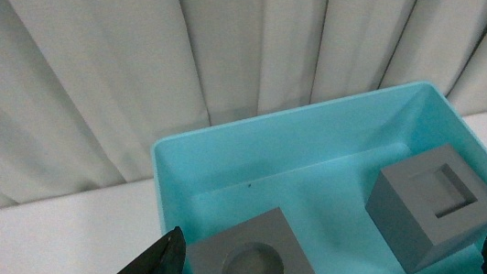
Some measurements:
(1) Spatially speaking, is the square-recess cube at (430, 206) on the right-hand side of the gripper? Return JSON.
Solution: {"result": true}
(2) To bring the blue box at (309, 160) to the square-recess cube at (430, 206), should the robot move it toward the left or the right side of the image? Return JSON.
Solution: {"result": "right"}
(3) Image question: is the square-recess cube at (430, 206) up or down from the blue box at (309, 160)? Return JSON.
Solution: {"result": "down"}
(4) Is it true that advancing the gripper 10 cm would make its fingertips undershoot the blue box at (309, 160)? Return JSON.
Solution: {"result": true}
(5) If the gripper moves 10 cm straight forward, do its fingertips overshoot the position level with the square-recess cube at (430, 206)? Return JSON.
Solution: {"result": false}
